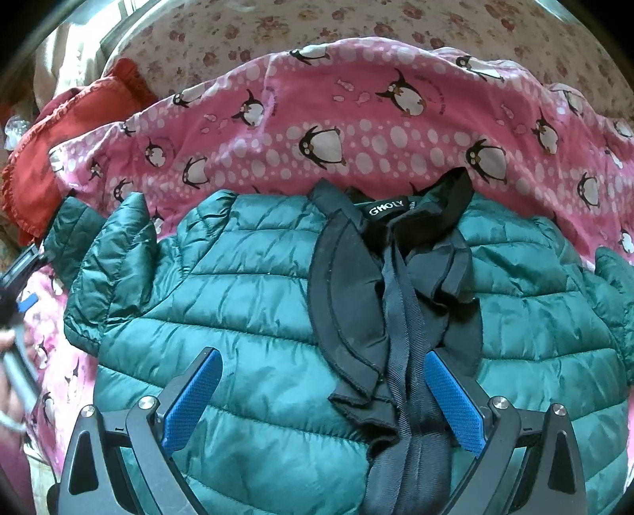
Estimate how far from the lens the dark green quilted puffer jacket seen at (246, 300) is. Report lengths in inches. The estimated depth of the dark green quilted puffer jacket seen at (246, 300) from the camera is 6.4 in.
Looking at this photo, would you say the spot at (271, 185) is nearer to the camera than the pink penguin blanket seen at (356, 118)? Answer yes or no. No.
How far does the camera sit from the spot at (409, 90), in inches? The spot at (409, 90) has a depth from the camera of 7.5 in.
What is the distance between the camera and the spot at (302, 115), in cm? From the lens, the spot at (302, 115) is about 23.4 cm away.
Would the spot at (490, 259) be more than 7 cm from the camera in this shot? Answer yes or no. Yes.
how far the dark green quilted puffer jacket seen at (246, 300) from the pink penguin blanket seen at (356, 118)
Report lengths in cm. The distance of the dark green quilted puffer jacket seen at (246, 300) from the pink penguin blanket seen at (356, 118) is about 22.1 cm.
